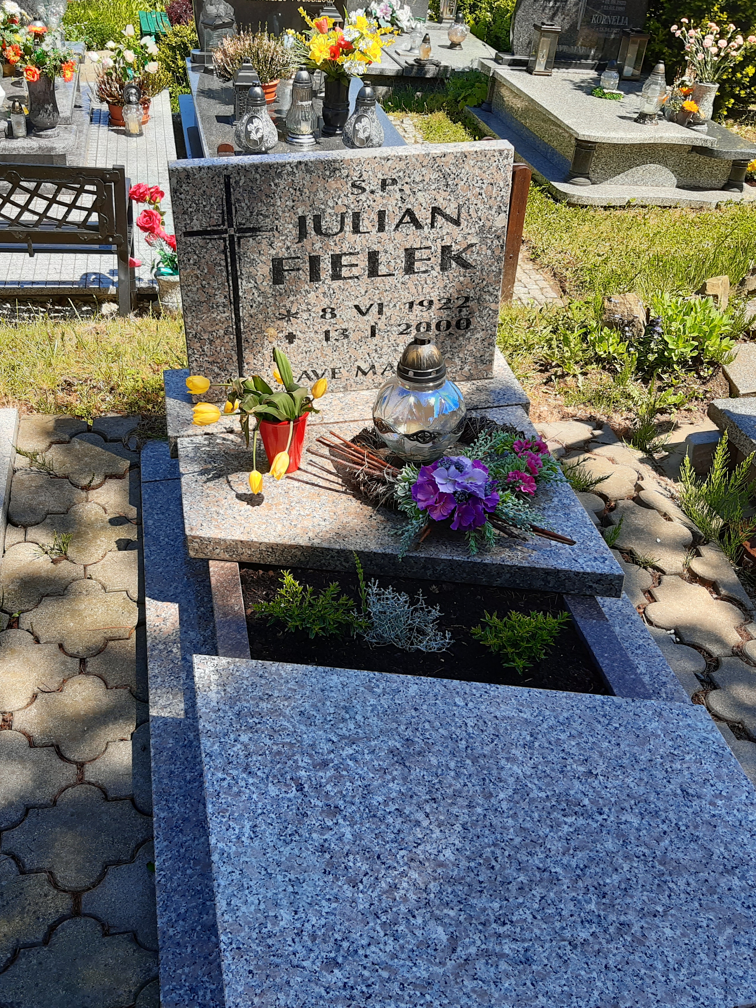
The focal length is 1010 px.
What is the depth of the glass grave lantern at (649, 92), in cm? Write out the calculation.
Edge pixels: (660, 62), (649, 121)
True span ~ 32.3 cm
Span in pixels = sqrt((660 - 649)**2 + (121 - 62)**2) = 60 px
Depth = focal length * true span / span in pixels = 1010 * 32.3 / 60 = 543.7 cm
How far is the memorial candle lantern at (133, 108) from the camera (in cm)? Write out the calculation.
Edge pixels: (128, 82), (134, 136)
True span ~ 25.0 cm
Span in pixels = sqrt((134 - 128)**2 + (136 - 82)**2) = 54 px
Depth = focal length * true span / span in pixels = 1010 * 25.0 / 54 = 467.6 cm
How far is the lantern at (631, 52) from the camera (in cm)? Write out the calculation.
Edge pixels: (635, 31), (628, 79)
True span ~ 29.4 cm
Span in pixels = sqrt((635 - 628)**2 + (79 - 31)**2) = 49 px
Depth = focal length * true span / span in pixels = 1010 * 29.4 / 49 = 606.0 cm
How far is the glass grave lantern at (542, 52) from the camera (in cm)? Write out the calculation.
Edge pixels: (548, 22), (541, 75)
True span ~ 29.4 cm
Span in pixels = sqrt((548 - 541)**2 + (75 - 22)**2) = 53 px
Depth = focal length * true span / span in pixels = 1010 * 29.4 / 53 = 560.3 cm
